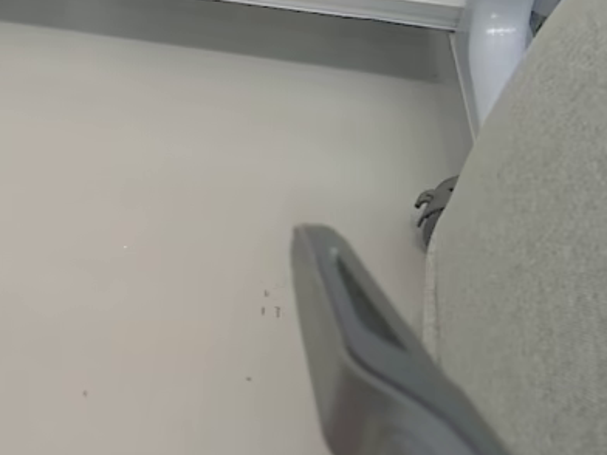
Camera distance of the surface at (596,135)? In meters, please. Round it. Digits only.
0.23
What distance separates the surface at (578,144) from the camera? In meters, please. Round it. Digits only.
0.24
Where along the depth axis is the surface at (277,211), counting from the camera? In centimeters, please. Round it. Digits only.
52
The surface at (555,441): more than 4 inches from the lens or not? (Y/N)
Y
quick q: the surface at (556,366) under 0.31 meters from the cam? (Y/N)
Y
